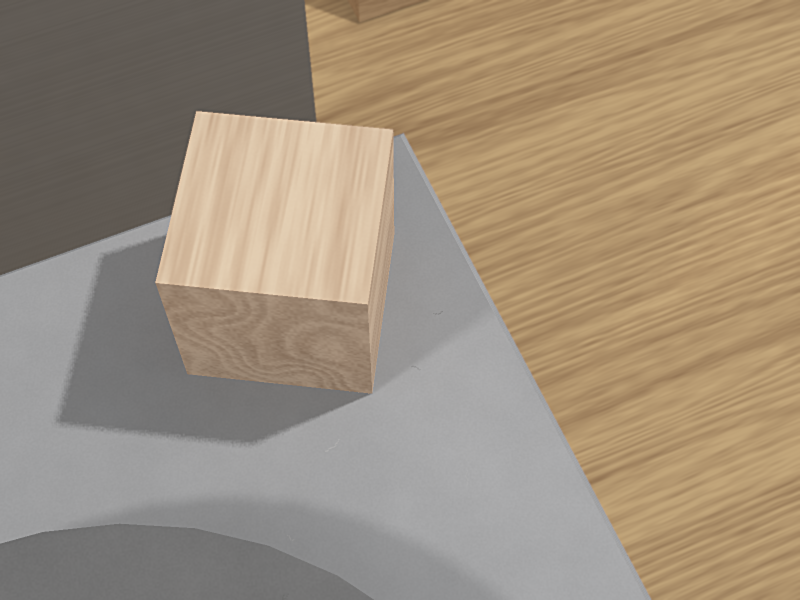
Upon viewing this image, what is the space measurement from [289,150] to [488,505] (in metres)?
0.113

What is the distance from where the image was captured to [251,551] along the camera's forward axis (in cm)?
32.3

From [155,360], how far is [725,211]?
1.074m

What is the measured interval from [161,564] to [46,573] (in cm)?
2.9

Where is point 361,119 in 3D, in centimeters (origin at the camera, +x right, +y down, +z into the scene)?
(-4.3, -20.3, 141.7)

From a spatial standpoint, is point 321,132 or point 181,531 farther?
point 321,132

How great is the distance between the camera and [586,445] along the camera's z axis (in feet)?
4.031

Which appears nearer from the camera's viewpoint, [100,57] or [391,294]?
[391,294]

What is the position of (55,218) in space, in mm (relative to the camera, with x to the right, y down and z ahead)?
(-163, -39, 597)

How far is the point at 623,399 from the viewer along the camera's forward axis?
49.29 inches

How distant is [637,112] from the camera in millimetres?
1421

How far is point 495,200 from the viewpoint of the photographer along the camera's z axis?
4.477ft

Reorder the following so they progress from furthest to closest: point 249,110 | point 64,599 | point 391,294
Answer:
1. point 249,110
2. point 391,294
3. point 64,599

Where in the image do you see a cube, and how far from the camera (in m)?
(280, 251), 0.330 m

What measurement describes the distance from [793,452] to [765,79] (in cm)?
45.7

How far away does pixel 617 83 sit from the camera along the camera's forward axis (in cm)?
144.0

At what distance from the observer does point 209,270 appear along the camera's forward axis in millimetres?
327

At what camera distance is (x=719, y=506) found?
1199 millimetres
